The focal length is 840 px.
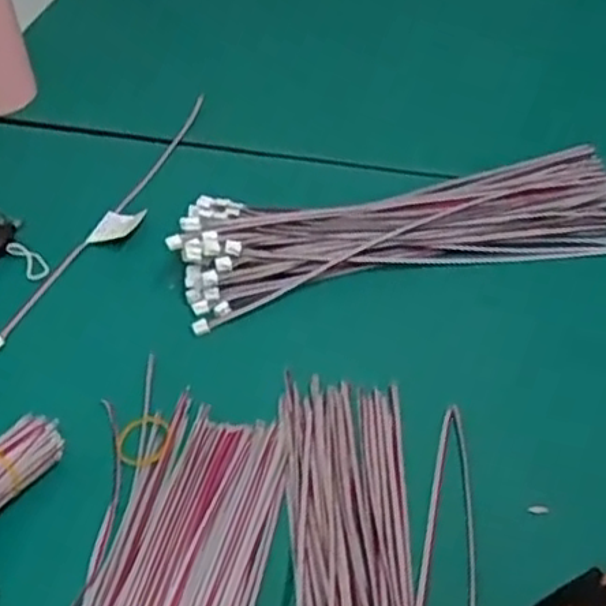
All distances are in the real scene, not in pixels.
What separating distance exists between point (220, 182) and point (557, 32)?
685 mm

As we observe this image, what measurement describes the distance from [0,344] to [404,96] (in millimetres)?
1021

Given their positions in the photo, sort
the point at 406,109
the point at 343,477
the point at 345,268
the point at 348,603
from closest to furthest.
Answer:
the point at 348,603 → the point at 343,477 → the point at 345,268 → the point at 406,109

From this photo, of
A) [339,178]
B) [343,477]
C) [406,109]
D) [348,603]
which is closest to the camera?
[348,603]

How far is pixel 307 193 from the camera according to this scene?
2.149 feet

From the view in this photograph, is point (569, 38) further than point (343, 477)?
Yes

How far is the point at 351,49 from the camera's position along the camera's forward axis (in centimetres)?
128.5

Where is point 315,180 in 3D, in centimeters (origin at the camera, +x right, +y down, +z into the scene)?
(1.0, -9.3, 64.6)

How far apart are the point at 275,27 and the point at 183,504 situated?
927 millimetres

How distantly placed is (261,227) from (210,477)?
176mm

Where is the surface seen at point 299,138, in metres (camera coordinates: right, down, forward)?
(-0.006, -0.290, 1.502)

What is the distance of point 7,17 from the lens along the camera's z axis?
0.664 m

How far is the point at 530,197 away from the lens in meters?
0.593

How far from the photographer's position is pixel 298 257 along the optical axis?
1.794 feet

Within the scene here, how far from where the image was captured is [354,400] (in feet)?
1.591

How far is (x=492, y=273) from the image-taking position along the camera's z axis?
565 millimetres

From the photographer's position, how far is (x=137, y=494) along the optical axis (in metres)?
0.442

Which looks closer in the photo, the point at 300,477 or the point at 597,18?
the point at 300,477

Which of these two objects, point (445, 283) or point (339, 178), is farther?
point (339, 178)

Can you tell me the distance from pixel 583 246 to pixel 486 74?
780 millimetres

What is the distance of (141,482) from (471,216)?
0.285 meters

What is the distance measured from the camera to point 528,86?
1.286 metres

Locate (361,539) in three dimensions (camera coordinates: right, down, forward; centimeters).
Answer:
(2.9, 11.9, 42.2)
